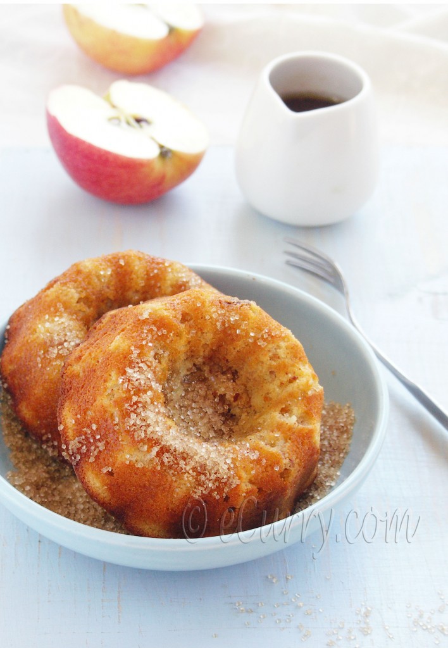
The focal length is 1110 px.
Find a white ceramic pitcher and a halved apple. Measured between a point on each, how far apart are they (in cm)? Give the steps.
White ceramic pitcher: at (309, 141), depth ≈ 53.0 cm
Halved apple: at (124, 140), depth ≈ 55.1 cm
Difference in the image plane ≈ 9.0 cm
Depth difference = 55.1 - 53.0 = 2.1 cm
Distance = √(difference in the image plane² + depth difference²) = √(9.0² + 2.1²) = 9.2 cm
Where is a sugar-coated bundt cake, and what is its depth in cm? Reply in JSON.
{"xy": [190, 416], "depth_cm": 40.1}
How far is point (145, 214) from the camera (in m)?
0.568
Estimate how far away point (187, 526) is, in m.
0.381
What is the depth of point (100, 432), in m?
0.381
